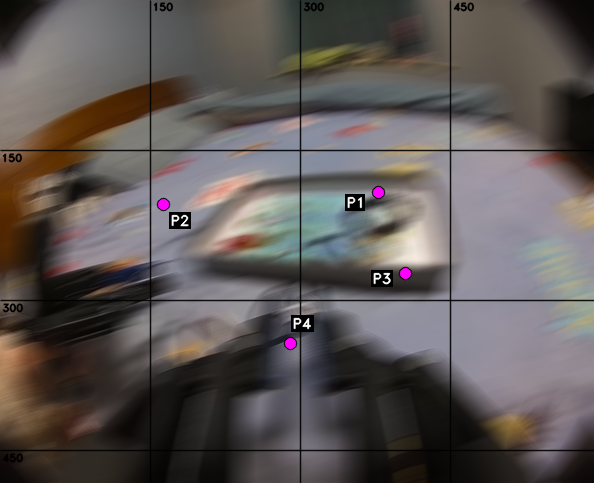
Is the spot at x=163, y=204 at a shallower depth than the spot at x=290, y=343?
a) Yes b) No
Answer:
b)
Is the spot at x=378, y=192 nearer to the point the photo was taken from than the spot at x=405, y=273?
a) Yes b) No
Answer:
b)
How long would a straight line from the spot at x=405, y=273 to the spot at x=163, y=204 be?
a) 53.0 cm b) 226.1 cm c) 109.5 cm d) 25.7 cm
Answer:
a)
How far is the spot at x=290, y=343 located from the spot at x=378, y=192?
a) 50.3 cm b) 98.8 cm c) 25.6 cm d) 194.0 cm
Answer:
c)
